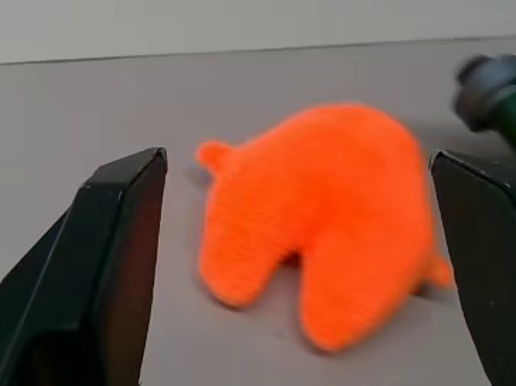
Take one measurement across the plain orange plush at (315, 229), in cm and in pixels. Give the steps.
True size: about 9.3 cm
Endpoints: (290, 116), (342, 350)
Size in the image = sqrt((342 - 290)^2 + (350 - 116)^2) = 240 px
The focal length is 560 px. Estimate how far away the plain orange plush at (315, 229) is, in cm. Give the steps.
Depth = focal length * true size / size in the image = 560 * 9.3 / 240 = 21.7 cm
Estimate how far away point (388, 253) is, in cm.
20.5
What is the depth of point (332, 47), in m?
0.343
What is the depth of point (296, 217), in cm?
20.9
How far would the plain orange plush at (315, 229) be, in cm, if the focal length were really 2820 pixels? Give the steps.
Depth = focal length * true size / size in the image = 2820 * 9.3 / 240 = 109.3 cm
